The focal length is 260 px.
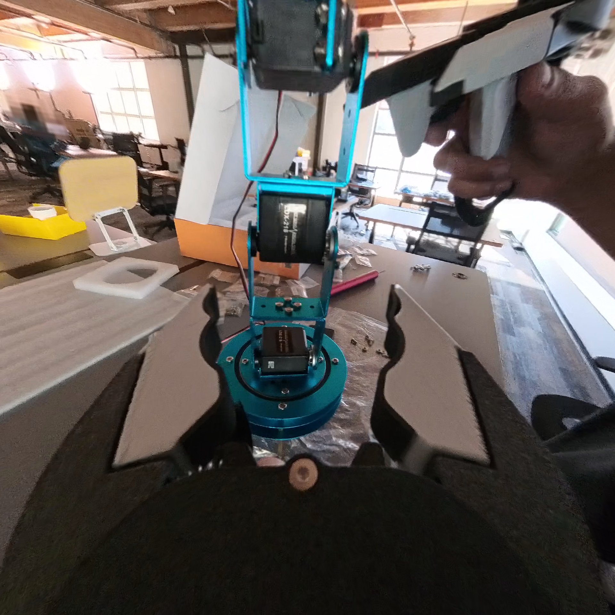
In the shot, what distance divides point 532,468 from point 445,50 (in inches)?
8.88

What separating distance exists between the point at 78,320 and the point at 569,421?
5.292ft

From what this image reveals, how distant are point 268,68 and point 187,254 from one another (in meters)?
0.55

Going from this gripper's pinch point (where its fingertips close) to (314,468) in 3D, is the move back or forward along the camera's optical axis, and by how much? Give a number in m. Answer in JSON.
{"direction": "back", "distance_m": 0.099}

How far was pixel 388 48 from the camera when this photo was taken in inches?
189.88

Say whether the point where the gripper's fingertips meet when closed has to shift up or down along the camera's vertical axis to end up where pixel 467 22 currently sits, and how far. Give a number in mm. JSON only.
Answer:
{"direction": "up", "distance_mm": 4550}

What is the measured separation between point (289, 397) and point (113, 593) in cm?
17.4

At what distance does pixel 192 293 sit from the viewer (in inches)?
17.71

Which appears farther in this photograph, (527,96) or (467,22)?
(467,22)

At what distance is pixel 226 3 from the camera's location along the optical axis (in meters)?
4.20

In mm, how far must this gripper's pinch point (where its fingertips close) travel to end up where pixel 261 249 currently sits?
34

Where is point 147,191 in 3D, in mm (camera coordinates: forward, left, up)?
(3270, 2028, 1472)

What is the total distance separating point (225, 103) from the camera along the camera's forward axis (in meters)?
0.40

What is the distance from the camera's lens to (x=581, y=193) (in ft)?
0.68

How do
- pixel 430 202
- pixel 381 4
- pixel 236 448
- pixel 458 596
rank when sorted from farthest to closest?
pixel 381 4, pixel 430 202, pixel 236 448, pixel 458 596

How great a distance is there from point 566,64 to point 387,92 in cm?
659.2

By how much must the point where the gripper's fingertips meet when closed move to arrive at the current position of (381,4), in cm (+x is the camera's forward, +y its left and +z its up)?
(391.4, -117.4, 476.9)

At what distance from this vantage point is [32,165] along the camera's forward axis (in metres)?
4.16

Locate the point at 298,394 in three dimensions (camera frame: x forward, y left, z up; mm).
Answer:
(211, 7, -71)

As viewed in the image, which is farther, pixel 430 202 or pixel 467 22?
pixel 467 22

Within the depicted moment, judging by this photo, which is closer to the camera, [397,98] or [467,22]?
[397,98]

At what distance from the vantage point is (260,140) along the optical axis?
0.66 metres

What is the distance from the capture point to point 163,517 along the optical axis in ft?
0.15

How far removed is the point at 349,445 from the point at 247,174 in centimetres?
25.2

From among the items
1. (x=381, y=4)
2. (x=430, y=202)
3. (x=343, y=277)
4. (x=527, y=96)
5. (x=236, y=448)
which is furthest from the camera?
(x=381, y=4)

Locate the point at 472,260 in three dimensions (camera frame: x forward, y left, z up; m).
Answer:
(2.149, -1.375, 0.391)

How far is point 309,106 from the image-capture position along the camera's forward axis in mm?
637
